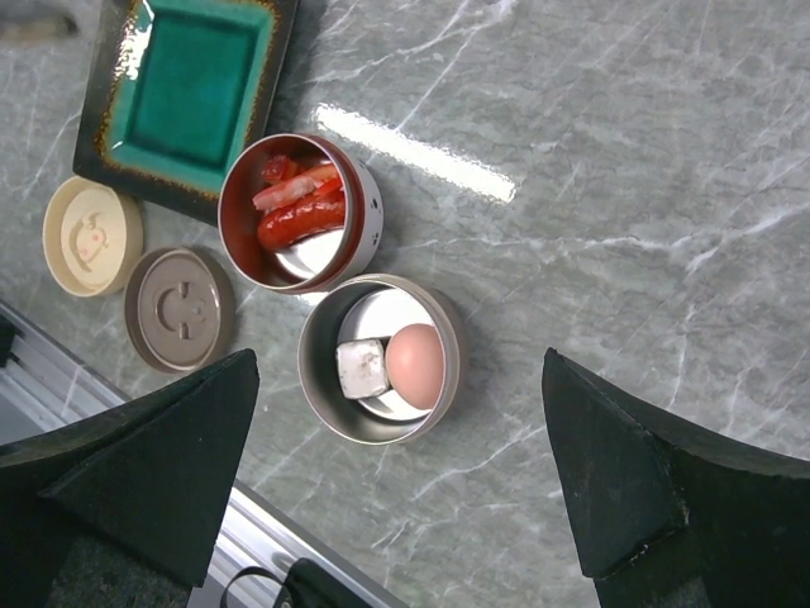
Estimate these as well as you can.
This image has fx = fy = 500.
gripper pushed 30 centimeters where it points... still short of the sausage at column 310, row 215? Reply YES or NO. -> NO.
Measure the sideways offset of the sausage at column 310, row 215 from the jaws. Measure in centimetres. -> Left by 7.2 centimeters.
